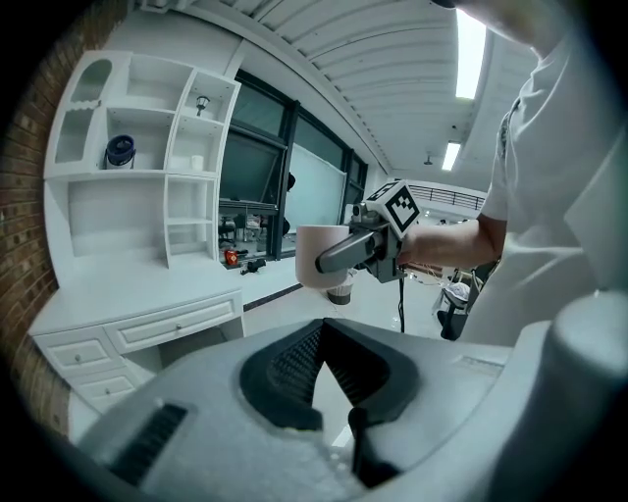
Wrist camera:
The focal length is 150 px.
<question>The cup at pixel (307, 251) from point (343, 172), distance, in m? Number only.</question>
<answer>3.25</answer>
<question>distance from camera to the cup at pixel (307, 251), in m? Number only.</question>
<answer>0.21</answer>
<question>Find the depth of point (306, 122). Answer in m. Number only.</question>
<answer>1.87</answer>
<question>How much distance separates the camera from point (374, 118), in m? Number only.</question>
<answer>1.96</answer>
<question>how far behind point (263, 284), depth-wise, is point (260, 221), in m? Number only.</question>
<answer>0.28</answer>
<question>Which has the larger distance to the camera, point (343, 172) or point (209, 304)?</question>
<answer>point (343, 172)</answer>
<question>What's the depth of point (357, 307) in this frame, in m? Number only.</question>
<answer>1.83</answer>
